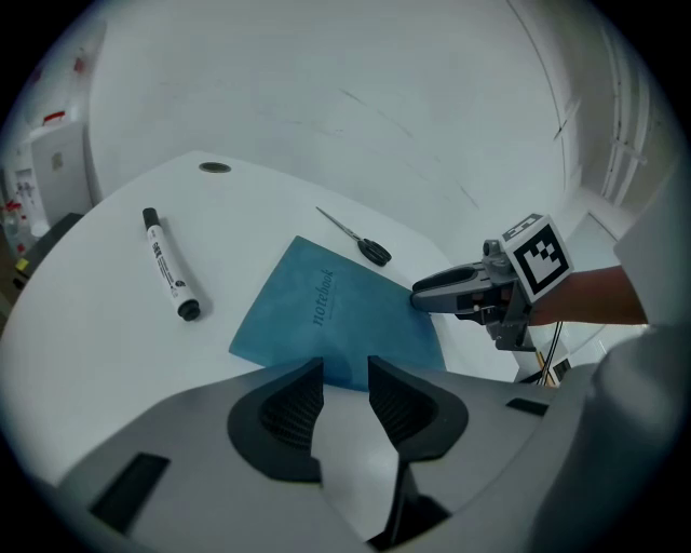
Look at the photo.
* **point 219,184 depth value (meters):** 0.21
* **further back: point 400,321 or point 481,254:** point 481,254
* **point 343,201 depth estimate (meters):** 0.43
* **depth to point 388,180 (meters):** 0.64
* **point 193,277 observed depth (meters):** 0.11
